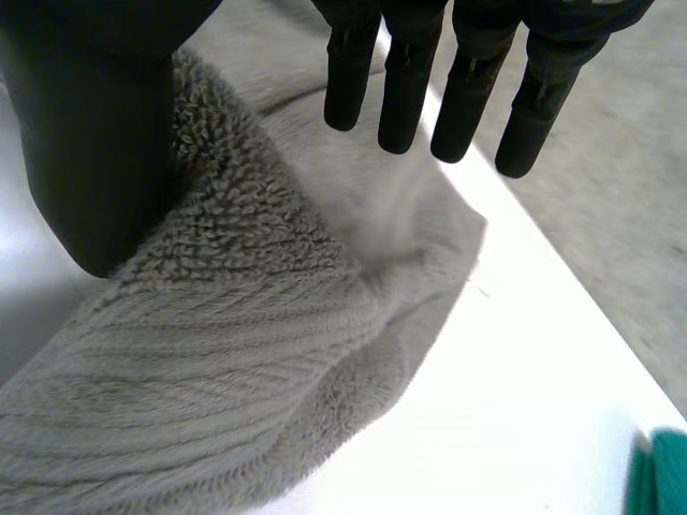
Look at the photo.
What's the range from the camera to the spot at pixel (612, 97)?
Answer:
47.7 centimeters
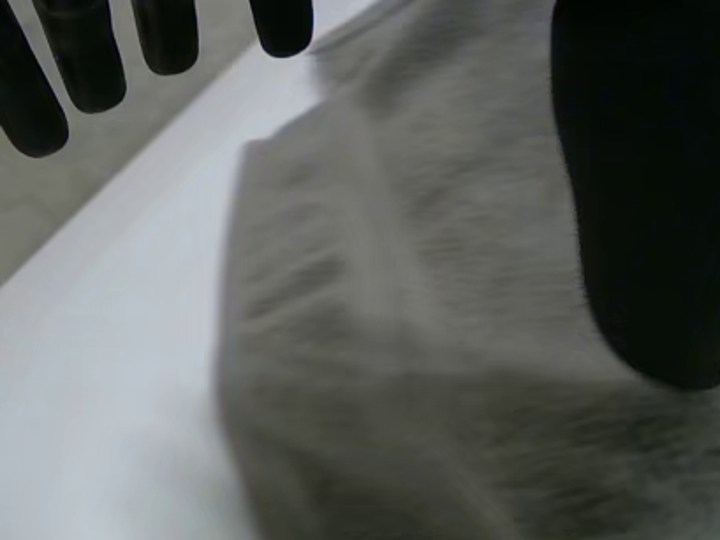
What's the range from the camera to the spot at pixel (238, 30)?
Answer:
79.3 centimeters
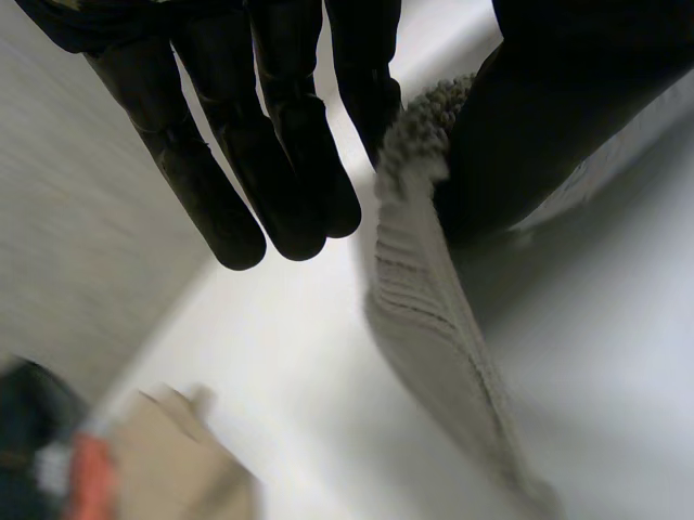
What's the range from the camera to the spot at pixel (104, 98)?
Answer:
55.0 centimeters
